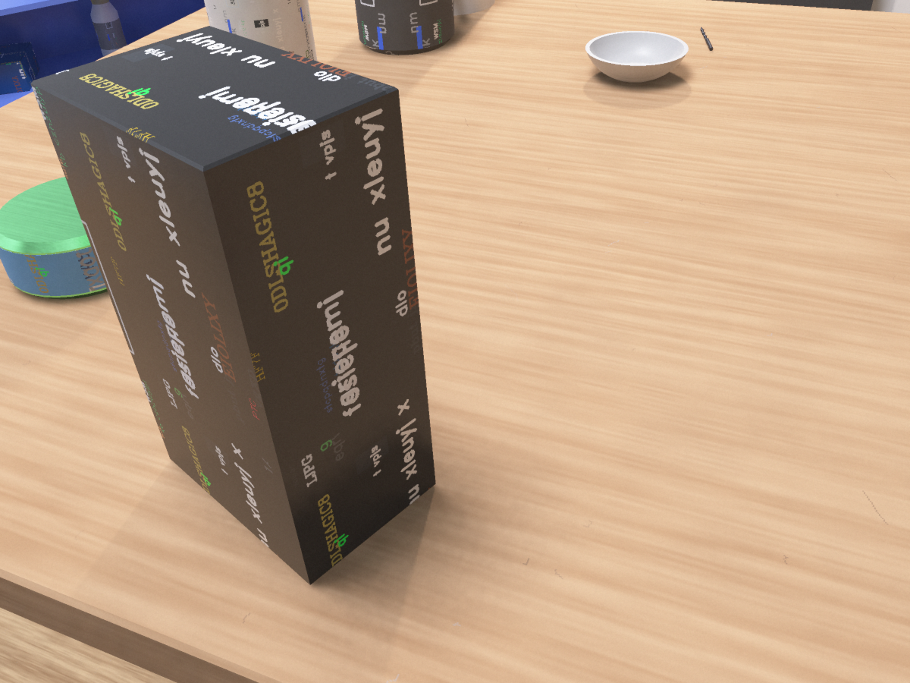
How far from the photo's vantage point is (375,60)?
70.6cm

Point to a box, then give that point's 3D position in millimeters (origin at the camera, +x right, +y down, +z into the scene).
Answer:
(258, 276), at (-51, -17, 218)

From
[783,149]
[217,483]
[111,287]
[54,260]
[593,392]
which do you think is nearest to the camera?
[111,287]

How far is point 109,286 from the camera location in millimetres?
287

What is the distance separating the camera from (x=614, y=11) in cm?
77.8

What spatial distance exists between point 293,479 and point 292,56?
0.424ft

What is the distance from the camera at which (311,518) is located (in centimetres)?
27.6

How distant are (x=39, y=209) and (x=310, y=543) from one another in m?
0.279

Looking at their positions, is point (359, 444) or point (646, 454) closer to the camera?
point (359, 444)

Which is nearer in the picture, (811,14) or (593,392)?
(593,392)

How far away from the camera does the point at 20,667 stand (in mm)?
1206

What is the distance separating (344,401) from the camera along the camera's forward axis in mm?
264

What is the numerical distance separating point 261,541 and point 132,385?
0.119 metres

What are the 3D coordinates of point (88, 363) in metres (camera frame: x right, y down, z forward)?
(-0.174, 0.011, 0.397)

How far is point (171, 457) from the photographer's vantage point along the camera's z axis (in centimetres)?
34.0

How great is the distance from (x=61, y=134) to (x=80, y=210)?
1.17 inches

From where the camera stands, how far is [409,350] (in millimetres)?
278

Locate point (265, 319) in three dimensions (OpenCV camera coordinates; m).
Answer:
(-0.051, -0.006, 0.226)
